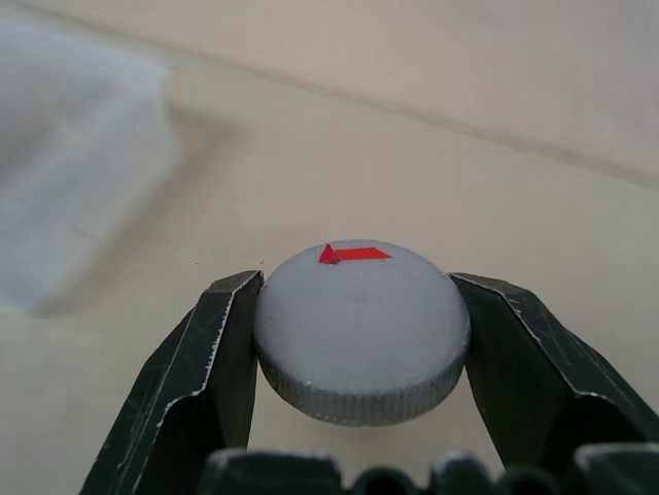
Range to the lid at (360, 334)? 7.9 centimeters
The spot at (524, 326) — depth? 6.7 centimeters
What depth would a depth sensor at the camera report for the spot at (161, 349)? 6.6 centimeters
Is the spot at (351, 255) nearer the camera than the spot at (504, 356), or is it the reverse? The spot at (504, 356)
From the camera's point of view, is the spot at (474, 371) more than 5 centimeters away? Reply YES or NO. YES
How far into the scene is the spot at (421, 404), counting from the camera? 7.3 centimeters
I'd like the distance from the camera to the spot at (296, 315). 8.4 centimeters
